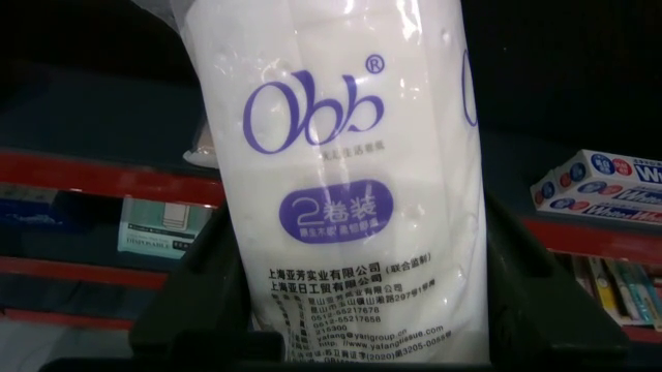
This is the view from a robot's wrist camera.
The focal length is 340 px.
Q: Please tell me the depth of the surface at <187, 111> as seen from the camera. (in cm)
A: 42.4 centimetres.
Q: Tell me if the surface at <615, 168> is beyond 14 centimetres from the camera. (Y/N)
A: Y.
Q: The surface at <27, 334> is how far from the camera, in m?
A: 1.039 metres.
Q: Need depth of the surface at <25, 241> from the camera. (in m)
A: 0.725 metres.
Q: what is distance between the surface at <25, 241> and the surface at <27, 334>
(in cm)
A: 53.2 centimetres.
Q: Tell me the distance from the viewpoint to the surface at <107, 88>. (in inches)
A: 17.0 inches.
